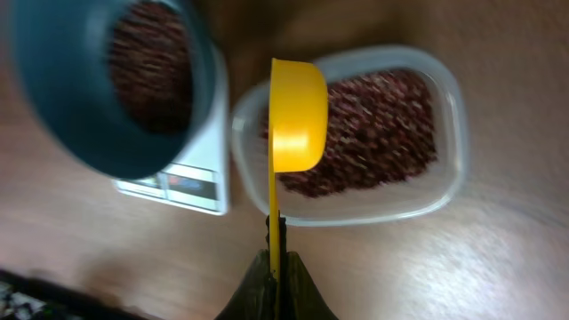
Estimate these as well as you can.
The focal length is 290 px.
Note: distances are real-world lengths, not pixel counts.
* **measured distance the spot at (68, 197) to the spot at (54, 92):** 24.1 centimetres
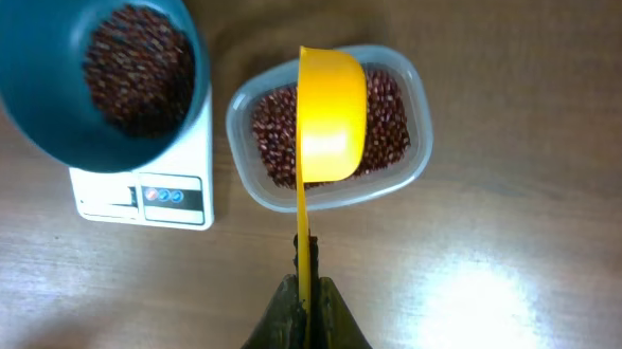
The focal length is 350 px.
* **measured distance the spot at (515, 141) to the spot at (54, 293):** 55.4 centimetres
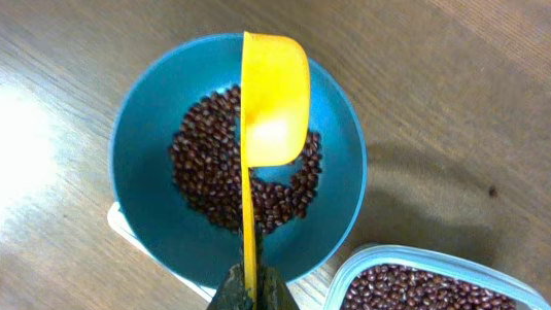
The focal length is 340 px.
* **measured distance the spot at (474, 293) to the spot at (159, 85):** 29.6 centimetres
